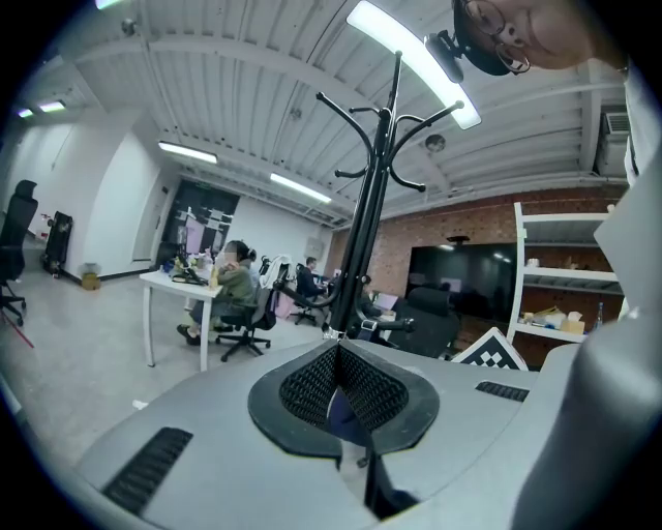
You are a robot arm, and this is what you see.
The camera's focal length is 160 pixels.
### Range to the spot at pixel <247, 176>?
10.1 feet.

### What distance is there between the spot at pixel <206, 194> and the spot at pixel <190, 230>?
11.7 feet.

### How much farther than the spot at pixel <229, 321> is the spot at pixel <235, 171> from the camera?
5.2 feet.

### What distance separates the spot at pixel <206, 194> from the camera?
11.3 feet.

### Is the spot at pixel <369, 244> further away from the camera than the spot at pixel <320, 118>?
No.

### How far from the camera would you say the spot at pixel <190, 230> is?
3.8 feet.

